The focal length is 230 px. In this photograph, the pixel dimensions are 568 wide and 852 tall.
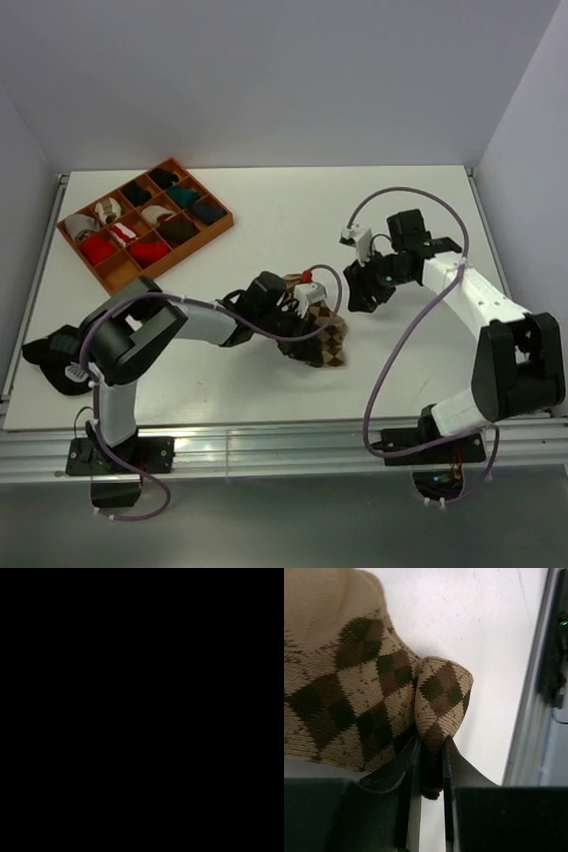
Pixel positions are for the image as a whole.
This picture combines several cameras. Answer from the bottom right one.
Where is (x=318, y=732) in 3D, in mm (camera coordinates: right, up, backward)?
(-48, -10, -107)

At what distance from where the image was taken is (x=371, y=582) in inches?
4.42

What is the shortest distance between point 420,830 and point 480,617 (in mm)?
183

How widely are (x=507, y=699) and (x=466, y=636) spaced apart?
0.279ft

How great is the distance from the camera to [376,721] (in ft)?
0.41

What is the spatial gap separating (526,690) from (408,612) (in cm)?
17.4

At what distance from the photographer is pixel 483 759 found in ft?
0.69

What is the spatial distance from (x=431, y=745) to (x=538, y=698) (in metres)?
0.21

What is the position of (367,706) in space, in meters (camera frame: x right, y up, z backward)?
(-0.030, 0.002, -0.122)

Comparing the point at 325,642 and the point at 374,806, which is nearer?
the point at 374,806

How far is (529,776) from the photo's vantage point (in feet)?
0.88

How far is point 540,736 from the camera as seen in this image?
28.4cm

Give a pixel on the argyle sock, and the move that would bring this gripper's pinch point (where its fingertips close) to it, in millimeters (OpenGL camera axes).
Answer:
[344,686], offset (-44, 30, 36)

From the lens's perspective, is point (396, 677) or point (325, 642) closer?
point (325, 642)

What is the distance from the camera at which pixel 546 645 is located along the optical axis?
28.8cm

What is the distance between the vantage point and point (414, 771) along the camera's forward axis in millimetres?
92

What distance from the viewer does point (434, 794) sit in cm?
12.7

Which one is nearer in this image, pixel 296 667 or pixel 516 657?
pixel 296 667
